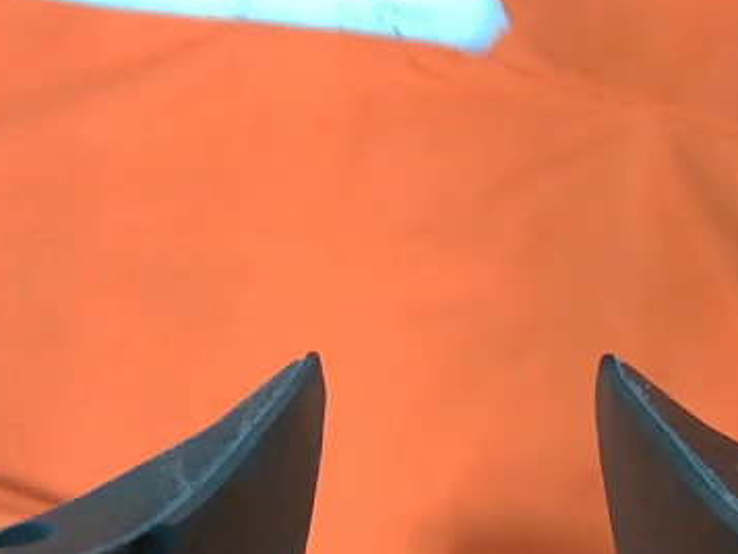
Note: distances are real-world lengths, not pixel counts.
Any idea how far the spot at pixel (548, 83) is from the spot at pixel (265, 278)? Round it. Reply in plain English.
As the crow flies, the spot at pixel (548, 83) to the spot at pixel (265, 278) is 15 cm.
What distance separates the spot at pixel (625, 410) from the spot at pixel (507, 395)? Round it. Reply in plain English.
In the real scene, the spot at pixel (625, 410) and the spot at pixel (507, 395) are separated by 21 cm, point to point.
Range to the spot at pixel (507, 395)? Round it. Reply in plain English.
The z-distance from the camera to the spot at pixel (507, 395) is 33 cm.
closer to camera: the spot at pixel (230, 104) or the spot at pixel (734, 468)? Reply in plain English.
From the camera's viewpoint, the closer of the spot at pixel (230, 104) and the spot at pixel (734, 468) is the spot at pixel (734, 468).
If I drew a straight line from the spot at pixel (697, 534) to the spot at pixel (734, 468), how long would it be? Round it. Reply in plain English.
The real-world distance between the spot at pixel (697, 534) and the spot at pixel (734, 468) is approximately 1 cm.
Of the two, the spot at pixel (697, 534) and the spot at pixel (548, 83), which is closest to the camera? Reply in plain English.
For the spot at pixel (697, 534) versus the spot at pixel (548, 83), closer to the camera is the spot at pixel (697, 534).
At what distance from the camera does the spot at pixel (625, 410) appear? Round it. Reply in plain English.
As far as I can tell, the spot at pixel (625, 410) is 12 cm from the camera.
